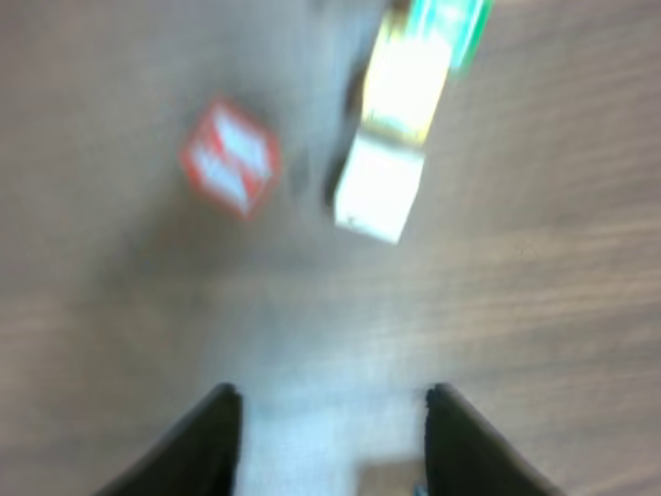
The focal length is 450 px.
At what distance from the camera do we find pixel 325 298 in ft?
0.72

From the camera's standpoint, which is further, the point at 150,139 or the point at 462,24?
the point at 150,139

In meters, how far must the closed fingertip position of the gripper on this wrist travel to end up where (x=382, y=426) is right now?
0.16

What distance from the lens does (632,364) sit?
0.833ft

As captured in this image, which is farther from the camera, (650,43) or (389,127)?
(650,43)

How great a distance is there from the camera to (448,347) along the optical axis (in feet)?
0.77

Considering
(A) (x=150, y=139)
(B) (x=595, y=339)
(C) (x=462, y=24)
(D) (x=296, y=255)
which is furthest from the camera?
(B) (x=595, y=339)

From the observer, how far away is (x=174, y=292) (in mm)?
210

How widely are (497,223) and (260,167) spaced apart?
0.12 metres

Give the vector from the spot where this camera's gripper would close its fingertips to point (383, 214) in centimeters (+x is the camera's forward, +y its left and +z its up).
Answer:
(8.8, -2.3, 4.8)

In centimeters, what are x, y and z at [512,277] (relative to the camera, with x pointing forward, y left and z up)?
(23.1, -9.4, -1.5)

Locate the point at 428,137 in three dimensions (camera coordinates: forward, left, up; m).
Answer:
(0.208, -0.046, 0.051)

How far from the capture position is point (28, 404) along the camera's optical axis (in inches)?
8.41

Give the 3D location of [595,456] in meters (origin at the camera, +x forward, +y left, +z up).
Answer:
(0.267, -0.159, -0.125)

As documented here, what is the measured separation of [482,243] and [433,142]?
57 mm

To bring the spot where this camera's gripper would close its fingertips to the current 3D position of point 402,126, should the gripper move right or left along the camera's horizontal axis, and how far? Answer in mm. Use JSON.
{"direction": "right", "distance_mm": 31}

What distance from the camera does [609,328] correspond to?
246 mm

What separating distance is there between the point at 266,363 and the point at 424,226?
10.4 cm

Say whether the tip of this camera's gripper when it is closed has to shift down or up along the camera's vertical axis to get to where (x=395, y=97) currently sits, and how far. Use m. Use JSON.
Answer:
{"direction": "up", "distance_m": 0.092}

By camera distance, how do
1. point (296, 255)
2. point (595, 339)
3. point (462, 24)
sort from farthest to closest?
point (595, 339) → point (296, 255) → point (462, 24)

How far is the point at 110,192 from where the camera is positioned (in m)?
0.20

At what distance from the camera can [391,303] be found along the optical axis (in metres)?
0.23

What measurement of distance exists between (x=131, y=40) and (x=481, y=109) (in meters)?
0.15

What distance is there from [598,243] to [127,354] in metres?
0.24

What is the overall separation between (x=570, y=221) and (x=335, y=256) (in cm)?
12.2

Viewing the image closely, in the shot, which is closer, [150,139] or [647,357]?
[150,139]

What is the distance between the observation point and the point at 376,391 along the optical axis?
0.776 ft
